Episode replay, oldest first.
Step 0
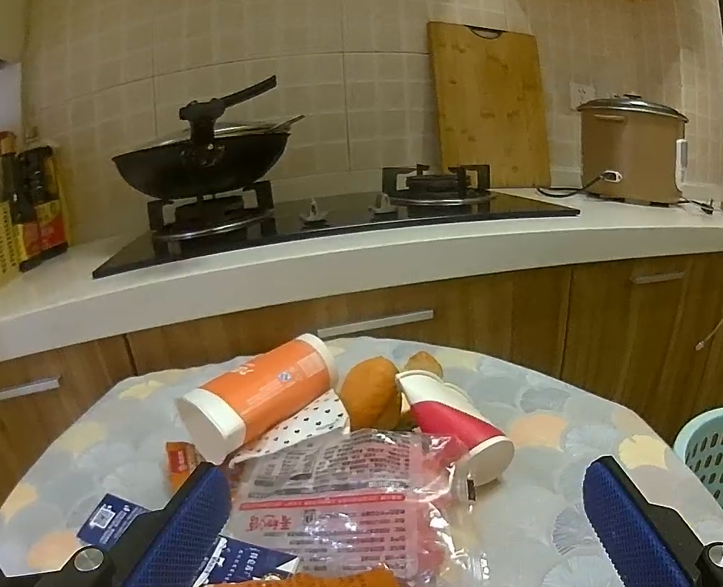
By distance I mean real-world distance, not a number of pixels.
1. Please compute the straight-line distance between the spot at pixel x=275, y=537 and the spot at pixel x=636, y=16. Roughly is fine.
Close to 165 cm.
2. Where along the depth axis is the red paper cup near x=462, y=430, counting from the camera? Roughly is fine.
The red paper cup near x=462, y=430 sits about 26 cm away.
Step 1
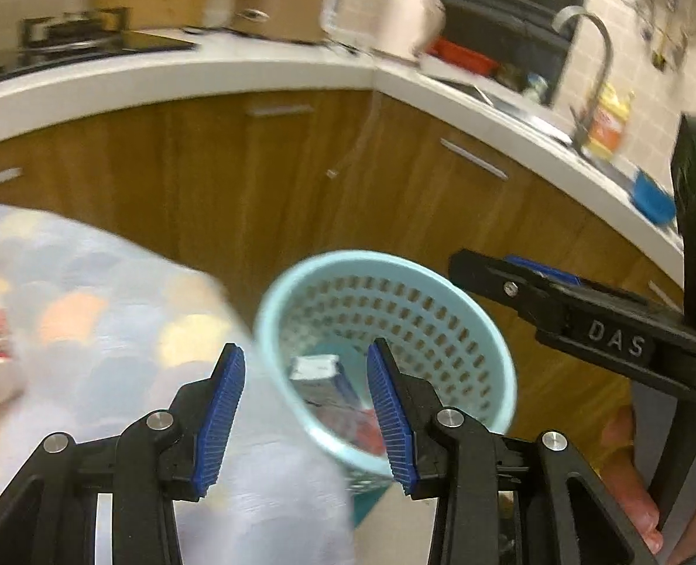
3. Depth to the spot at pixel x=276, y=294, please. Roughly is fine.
Around 34 cm.
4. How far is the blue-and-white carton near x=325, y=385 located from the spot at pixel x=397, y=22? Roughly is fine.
Looks like 95 cm.
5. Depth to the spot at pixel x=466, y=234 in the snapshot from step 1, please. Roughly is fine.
It's about 72 cm away.
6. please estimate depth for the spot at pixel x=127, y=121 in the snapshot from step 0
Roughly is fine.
Looks like 88 cm.
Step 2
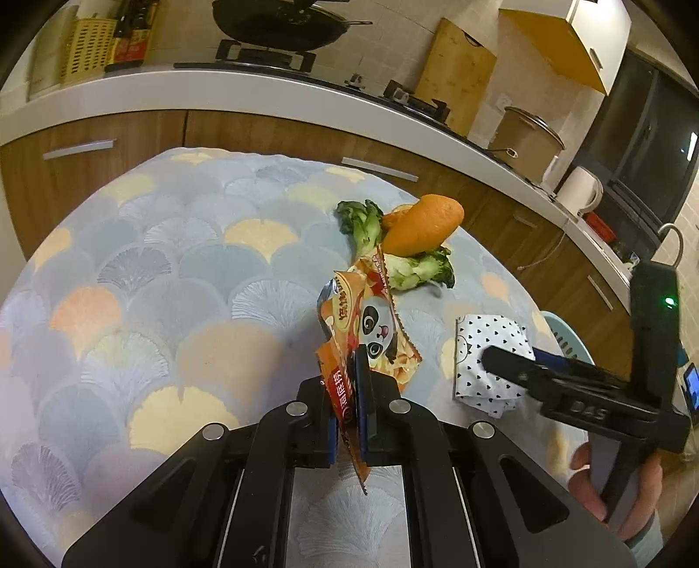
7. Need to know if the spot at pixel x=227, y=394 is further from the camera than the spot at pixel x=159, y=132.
No
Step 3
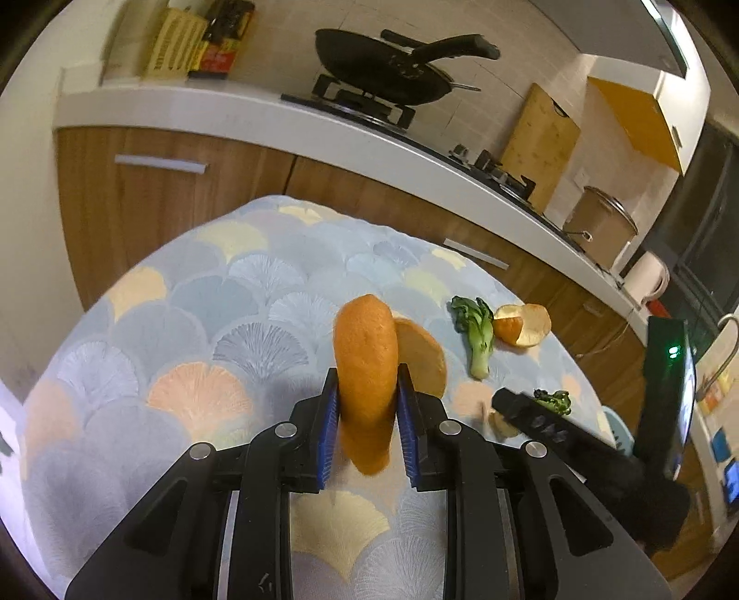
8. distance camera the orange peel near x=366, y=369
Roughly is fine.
10 cm.
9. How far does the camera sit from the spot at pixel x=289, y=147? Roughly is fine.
Close to 27 cm.
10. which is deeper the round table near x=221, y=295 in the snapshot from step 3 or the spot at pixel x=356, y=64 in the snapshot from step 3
Farther: the spot at pixel x=356, y=64 in the snapshot from step 3
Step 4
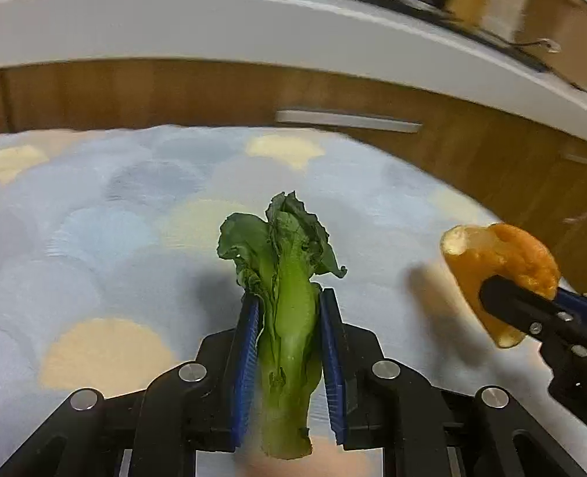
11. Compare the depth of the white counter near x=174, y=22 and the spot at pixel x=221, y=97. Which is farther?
The spot at pixel x=221, y=97 is the farther one.
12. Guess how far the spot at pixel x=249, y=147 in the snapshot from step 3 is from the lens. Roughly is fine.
Maybe 27 cm.
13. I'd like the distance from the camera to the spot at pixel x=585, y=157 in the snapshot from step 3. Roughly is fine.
Approximately 85 cm.
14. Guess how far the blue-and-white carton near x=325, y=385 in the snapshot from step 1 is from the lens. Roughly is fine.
Its depth is about 44 cm.
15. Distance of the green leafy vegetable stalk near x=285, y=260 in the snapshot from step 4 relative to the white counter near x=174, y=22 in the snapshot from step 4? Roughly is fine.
About 18 cm.
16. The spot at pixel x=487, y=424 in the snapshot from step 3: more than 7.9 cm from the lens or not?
Yes
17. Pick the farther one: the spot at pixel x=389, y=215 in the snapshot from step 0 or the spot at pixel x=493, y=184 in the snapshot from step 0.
That's the spot at pixel x=493, y=184 in the snapshot from step 0.
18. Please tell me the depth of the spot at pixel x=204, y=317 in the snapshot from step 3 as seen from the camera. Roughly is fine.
Roughly 15 cm from the viewpoint.
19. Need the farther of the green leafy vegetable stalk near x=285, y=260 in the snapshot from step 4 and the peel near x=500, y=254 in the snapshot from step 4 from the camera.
The peel is the farther one.
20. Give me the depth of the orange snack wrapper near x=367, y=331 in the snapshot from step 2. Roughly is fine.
14 cm or so.
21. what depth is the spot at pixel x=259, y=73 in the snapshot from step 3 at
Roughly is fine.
Roughly 57 cm.
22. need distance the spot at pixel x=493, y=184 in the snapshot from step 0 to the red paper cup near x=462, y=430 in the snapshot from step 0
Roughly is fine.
Approximately 92 cm.
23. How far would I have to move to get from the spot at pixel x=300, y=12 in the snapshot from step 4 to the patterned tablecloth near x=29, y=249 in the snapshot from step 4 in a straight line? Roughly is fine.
It comes to 23 cm.
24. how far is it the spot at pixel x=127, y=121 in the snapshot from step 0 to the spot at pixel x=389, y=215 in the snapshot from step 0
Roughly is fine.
It comes to 71 cm.
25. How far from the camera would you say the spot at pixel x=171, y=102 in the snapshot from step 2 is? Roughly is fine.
It's roughly 21 cm from the lens.
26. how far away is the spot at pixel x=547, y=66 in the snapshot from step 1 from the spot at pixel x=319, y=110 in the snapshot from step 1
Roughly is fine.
Somewhere around 84 cm.
